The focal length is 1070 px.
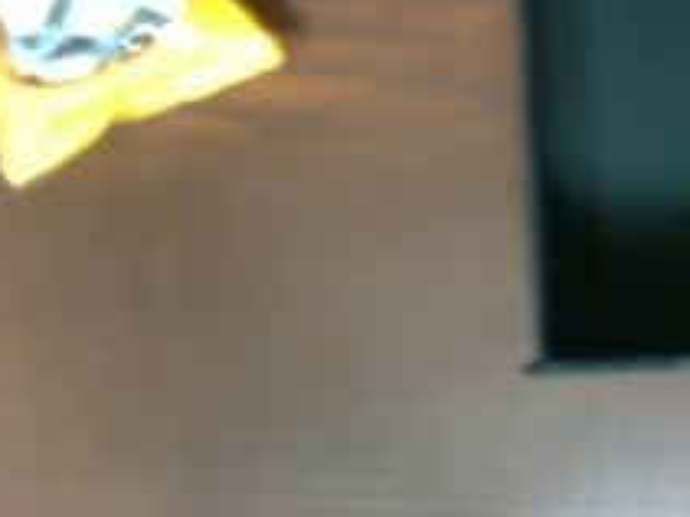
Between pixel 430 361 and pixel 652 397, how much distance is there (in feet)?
0.269

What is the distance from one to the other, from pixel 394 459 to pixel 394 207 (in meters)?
0.093

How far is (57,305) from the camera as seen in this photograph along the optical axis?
42.8cm

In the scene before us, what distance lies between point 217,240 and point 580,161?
138 millimetres

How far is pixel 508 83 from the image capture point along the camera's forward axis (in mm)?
381

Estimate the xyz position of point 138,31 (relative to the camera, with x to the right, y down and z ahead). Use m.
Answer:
(-0.068, -0.077, 0.382)

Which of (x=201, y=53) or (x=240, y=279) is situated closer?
(x=201, y=53)

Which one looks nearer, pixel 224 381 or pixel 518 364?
pixel 518 364

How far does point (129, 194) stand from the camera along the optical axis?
41.9cm

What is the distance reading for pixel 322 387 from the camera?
400 millimetres

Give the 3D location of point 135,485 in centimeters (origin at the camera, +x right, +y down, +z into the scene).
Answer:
(-7.8, 8.7, 42.1)

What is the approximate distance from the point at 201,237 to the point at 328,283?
2.04 inches

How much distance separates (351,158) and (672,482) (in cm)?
16.6

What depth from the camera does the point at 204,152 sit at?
411 millimetres

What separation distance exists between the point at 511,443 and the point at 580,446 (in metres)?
0.025

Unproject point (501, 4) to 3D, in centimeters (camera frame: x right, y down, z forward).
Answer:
(5.7, -9.1, 38.1)

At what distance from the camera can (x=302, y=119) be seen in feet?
1.316

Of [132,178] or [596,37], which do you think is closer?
[596,37]

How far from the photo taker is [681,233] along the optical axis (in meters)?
0.362

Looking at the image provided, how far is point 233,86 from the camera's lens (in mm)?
408

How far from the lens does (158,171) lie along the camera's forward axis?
16.39 inches
